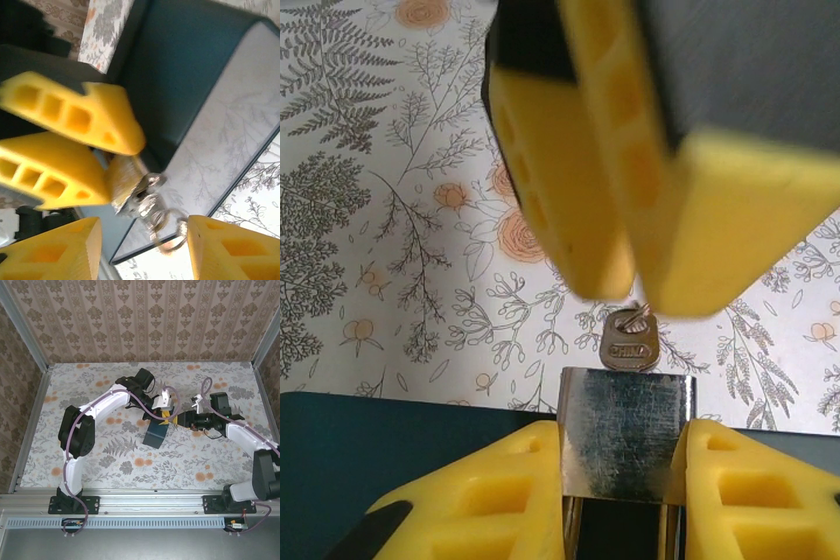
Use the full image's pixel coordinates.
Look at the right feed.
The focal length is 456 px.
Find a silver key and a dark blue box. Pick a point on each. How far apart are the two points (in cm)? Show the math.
Silver key: pixel (630, 341), depth ≈ 10.4 cm
Dark blue box: pixel (319, 466), depth ≈ 9.8 cm
Difference across the image ≈ 7.3 cm
Depth difference = 10.4 − 9.8 = 0.6 cm
Straight-line distance = √(difference across the image² + depth difference²) = √(7.3² + 0.6²) = 7.3 cm
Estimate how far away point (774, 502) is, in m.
0.07
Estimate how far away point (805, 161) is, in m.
0.06
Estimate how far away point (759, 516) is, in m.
0.06
